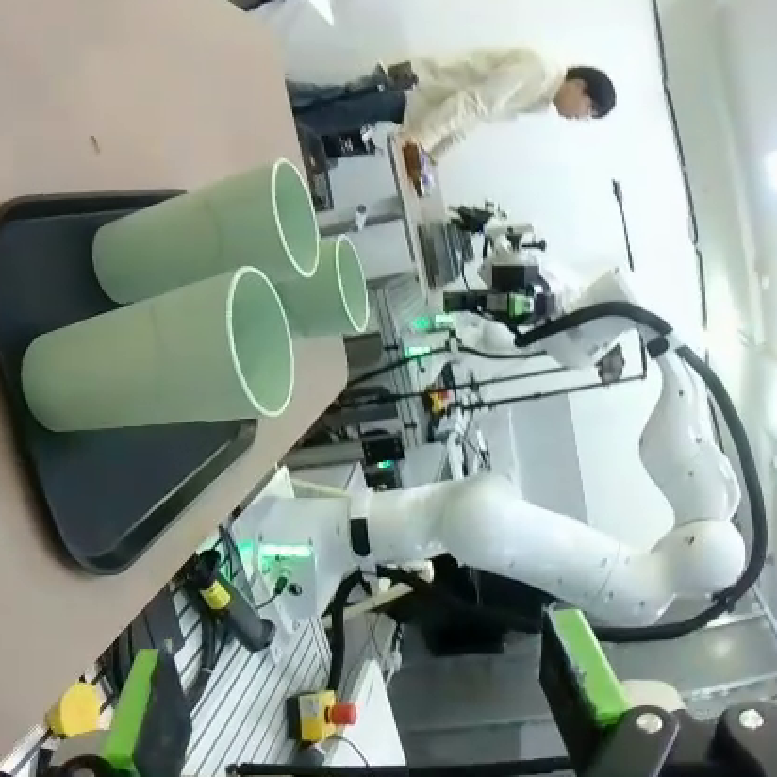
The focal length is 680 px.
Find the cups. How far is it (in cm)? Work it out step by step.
Pixel: (159, 368)
Endpoints: (137, 301), (177, 423)
Size in the image = √((177 − 137)² + (423 − 301)²) = 128 px
Actual size ≈ 7.2 cm
Depth = focal length × actual size ÷ size in the image = 680 × 7.2 ÷ 128 = 38.2 cm
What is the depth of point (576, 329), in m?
0.887
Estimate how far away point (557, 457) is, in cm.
250.5
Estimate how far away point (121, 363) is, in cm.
36.1
